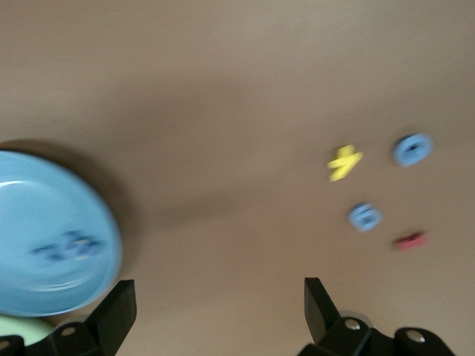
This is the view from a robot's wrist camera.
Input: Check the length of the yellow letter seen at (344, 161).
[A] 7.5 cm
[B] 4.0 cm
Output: B
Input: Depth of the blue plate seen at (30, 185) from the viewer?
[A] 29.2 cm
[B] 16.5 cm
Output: A
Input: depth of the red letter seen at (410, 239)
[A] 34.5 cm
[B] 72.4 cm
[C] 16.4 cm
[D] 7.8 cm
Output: A
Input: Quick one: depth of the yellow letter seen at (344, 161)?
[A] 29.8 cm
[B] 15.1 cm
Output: A
